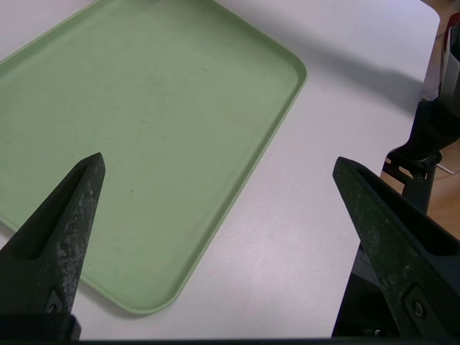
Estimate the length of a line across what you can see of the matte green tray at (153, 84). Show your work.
True span ≈ 27.0 cm
Edge pixels: (18, 51), (234, 199)
Span in the image = √((234 - 18)² + (199 - 51)²) = 262 px
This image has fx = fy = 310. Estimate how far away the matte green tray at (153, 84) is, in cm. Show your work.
Depth = focal length · true span / span in the image = 310 · 27.0 / 262 = 31.9 cm
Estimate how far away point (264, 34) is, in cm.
42.3
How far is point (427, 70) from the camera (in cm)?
50.2
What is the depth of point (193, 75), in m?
0.371
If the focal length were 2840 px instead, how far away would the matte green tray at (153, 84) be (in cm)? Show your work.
Depth = focal length · true span / span in the image = 2840 · 27.0 / 262 = 292.7 cm
